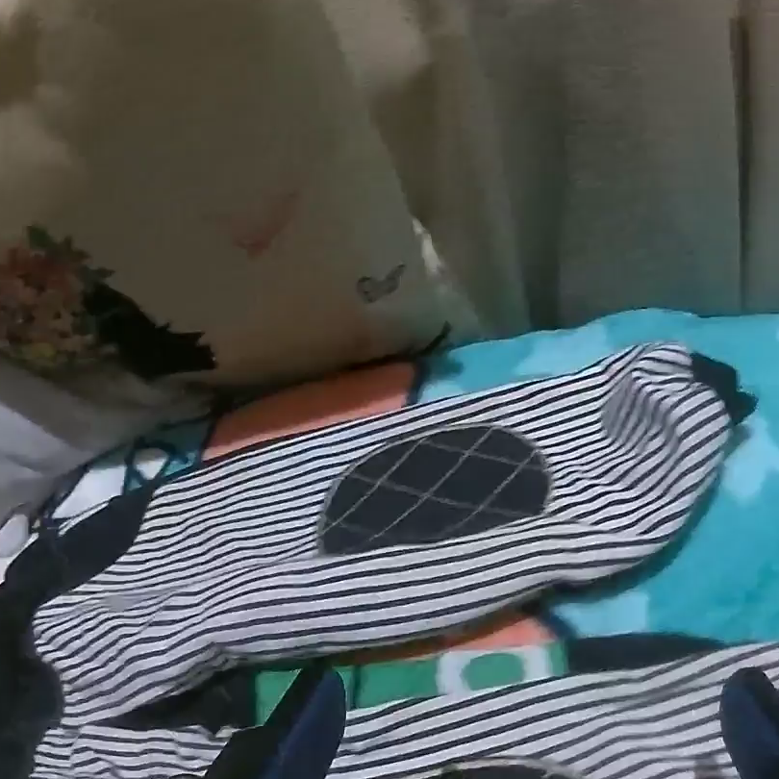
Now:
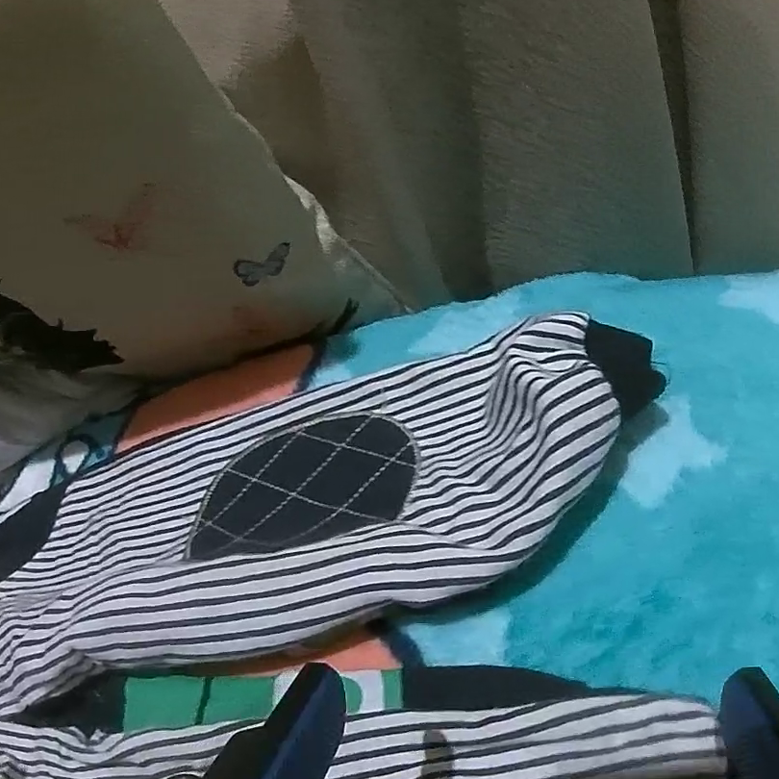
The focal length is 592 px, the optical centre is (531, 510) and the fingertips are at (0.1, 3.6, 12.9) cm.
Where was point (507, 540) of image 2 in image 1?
[653, 527]
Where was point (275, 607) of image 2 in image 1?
[438, 592]
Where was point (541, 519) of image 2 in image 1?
[680, 510]
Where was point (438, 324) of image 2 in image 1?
[535, 348]
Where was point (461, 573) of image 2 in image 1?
[619, 554]
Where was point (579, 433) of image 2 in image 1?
[704, 441]
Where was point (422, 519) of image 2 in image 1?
[569, 513]
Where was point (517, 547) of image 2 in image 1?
[663, 532]
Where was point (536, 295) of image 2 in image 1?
[620, 326]
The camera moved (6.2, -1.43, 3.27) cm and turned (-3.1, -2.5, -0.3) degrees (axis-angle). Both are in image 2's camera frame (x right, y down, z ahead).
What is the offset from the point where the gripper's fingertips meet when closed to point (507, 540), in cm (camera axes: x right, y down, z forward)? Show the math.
Same point in image 1: (653, 527)
Lens distortion: small
Corrected for the turn = (653, 527) rotated by (3.1, 2.5, 0.3) degrees = (680, 496)
Shift in x = 680 − 507 = 173 px
Pixels from centre = 680 − 531 = 149 px
Depth = (focal length × move right − pixels from centre × move ahead) ÷ shift = (592 × 6.2 − 149 × 3.27) ÷ 173 = (3670.4 − 487.23) ÷ 173 = 3183.17 ÷ 173 = 18.4 cm
Right of the camera = (x − centre x) × depth ÷ focal length = (507 − 531) × 18.4 ÷ 592 = -0.7 cm
Down from the camera = (y − centre y) × depth ÷ focal length = (540 − 510) × 18.4 ÷ 592 = 0.9 cm
From the fingertips = (right, down, depth) − fingertips = (-0.7, 0.9, 18.4) − (0.1, 3.6, 12.9) = (-0.8, -2.7, 5.5) cm
Between the fingers? no
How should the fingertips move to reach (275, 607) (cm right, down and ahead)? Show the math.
Same point in image 1: (438, 592)
Lens distortion: too large to triangulate
Depth by eye ≈ 18.6 cm
Right of the camera ≈ -8.7 cm
Down from the camera ≈ 3.3 cm
From the fingertips = (right, down, depth) − fingertips = (-8.7, 3.3, 18.6) − (0.1, 3.6, 12.9) = (-8.8, -0.3, 5.7) cm
Between the fingers? no
